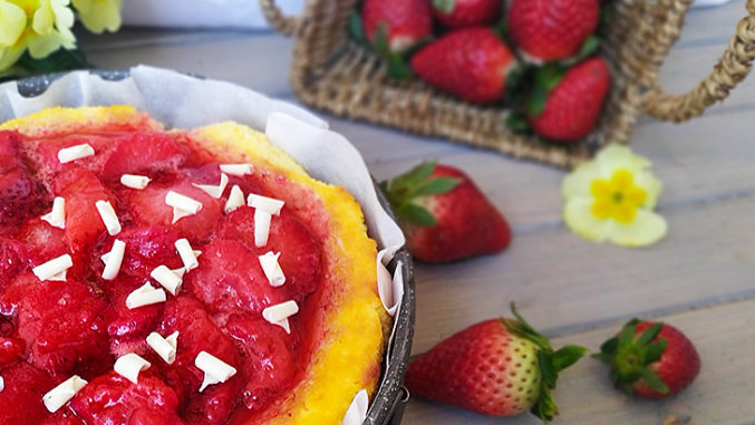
What distance is the round cake from the camera at? Use inches. A rough figure will do. Tell me briefly.
14 inches, roughly.
Give me the depth of the fresh strawberry at (493,369). Use inches. A rough figure will do. Answer in a sentence.
It's 16 inches away.
Please tell me the depth of the spot at pixel (330,401) as seen from the camera. Use inches. A rough figure will do. Tell me briefly.
Depth: 14 inches.
Would you say the spot at pixel (279,298) sits under 8 inches away from the camera?
No.
What distance separates the parchment paper liner from the camera? Use inches. A rough figure will do. Tell me briefly.
Approximately 17 inches.
distance camera the spot at pixel (22,92)
Use inches. A rough figure will do. Answer in a sentence.
I'd say 17 inches.
